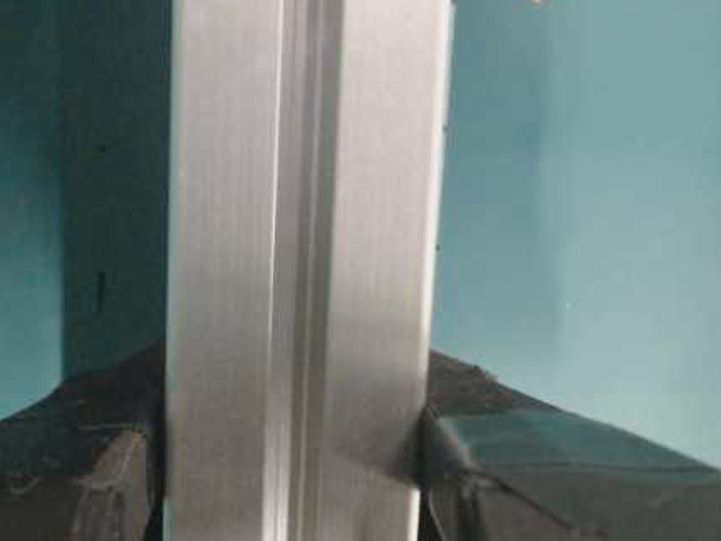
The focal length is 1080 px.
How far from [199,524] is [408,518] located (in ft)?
0.08

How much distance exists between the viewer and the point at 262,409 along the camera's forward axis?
12.0cm

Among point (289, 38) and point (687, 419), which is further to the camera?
point (687, 419)

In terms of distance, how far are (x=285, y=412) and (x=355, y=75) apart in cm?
3.9

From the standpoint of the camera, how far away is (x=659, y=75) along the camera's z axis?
0.17m

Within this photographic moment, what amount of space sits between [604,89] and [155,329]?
0.08 meters

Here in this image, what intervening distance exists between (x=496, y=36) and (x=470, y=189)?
23 mm

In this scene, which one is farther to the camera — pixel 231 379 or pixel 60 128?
pixel 60 128

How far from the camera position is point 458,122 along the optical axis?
0.555 feet

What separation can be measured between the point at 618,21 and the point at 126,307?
0.290ft

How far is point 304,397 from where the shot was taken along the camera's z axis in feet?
0.41

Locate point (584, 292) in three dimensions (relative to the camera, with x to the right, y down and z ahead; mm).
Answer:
(36, 4, 175)

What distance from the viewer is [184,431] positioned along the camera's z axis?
4.68 inches

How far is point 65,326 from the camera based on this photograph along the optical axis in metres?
0.17

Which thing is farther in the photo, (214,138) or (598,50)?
(598,50)

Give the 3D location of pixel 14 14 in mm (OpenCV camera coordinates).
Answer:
(-51, -38, 158)

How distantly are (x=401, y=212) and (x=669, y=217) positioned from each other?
0.07 meters

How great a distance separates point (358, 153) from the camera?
0.12 metres

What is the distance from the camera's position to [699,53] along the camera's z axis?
172mm

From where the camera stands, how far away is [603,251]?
17.5 centimetres

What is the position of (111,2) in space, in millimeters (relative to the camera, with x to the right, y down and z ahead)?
(-37, -40, 159)
